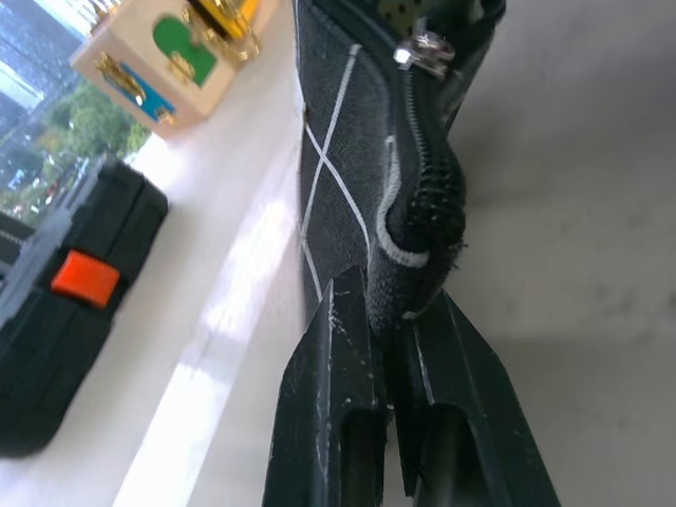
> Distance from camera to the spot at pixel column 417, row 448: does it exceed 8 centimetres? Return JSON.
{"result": false}
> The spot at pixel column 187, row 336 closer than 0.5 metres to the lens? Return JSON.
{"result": true}
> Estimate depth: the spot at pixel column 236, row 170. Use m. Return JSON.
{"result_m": 0.31}
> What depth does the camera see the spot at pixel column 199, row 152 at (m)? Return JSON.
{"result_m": 0.38}
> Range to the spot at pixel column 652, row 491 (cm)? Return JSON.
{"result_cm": 9}
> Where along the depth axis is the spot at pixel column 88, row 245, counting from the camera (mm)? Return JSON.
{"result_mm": 279}
